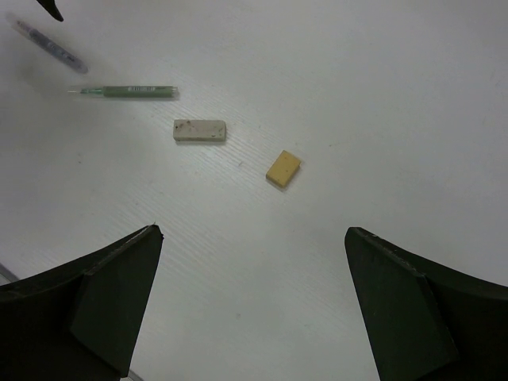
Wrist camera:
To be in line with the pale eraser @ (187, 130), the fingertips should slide 0.067 metres to the left.
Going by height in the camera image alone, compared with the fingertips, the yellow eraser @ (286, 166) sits higher.
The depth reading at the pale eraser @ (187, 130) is 0.323 metres.
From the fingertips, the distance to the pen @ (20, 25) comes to 0.412 metres.
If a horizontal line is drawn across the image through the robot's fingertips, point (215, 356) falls below it.
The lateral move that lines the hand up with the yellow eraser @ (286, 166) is 0.034 metres to the right.
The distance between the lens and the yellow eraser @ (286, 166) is 0.313 metres.
